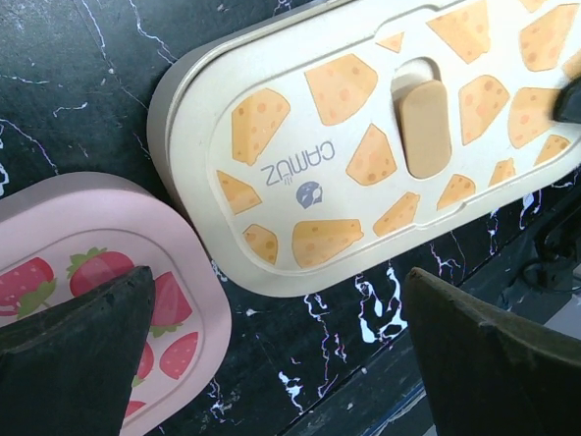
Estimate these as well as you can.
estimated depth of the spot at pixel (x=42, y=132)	6 inches
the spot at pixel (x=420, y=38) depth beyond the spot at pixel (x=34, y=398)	3 inches
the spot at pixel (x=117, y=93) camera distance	7 inches
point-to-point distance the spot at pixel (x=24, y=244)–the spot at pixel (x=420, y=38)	6 inches
